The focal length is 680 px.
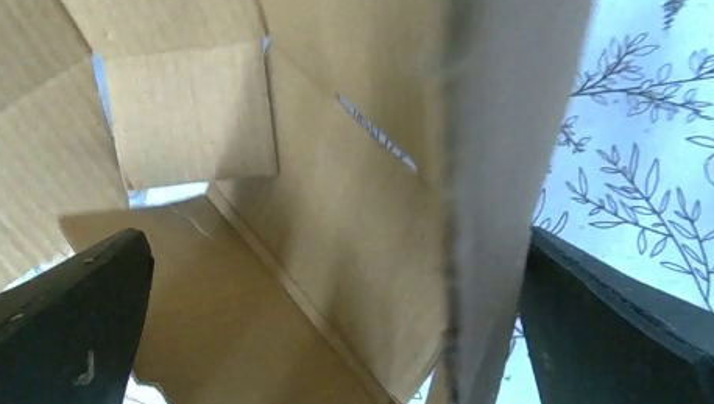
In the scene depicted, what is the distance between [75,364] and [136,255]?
3.4 cm

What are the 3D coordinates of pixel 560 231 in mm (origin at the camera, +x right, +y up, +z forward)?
(55, -8, 184)

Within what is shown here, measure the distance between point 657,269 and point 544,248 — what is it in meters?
0.06

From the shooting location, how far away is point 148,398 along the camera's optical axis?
0.700 ft

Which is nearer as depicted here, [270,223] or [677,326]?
[677,326]

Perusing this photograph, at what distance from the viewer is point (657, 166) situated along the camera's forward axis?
17.9 centimetres

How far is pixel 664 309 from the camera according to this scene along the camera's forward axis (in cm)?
9.8

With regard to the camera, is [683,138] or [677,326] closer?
[677,326]

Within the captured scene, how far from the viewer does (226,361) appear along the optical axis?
0.16m

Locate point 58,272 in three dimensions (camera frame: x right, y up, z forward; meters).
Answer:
(-0.052, -0.012, 0.116)

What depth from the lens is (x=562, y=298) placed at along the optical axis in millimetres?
121

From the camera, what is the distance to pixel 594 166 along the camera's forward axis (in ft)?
0.60

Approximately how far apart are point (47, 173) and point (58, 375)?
0.340 feet

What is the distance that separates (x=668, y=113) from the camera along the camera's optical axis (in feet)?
0.58

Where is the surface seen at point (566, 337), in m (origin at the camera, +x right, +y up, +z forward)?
(0.036, -0.023, 0.119)

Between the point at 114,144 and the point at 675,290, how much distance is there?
0.16 m

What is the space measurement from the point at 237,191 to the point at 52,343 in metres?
0.11

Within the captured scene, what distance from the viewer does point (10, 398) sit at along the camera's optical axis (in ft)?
0.29

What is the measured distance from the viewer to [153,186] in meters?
0.20

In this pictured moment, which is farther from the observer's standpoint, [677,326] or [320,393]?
[320,393]

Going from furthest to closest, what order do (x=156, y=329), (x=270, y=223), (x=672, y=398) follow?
1. (x=270, y=223)
2. (x=156, y=329)
3. (x=672, y=398)

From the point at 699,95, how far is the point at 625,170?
2.7 centimetres

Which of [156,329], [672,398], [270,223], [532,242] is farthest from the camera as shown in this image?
[270,223]
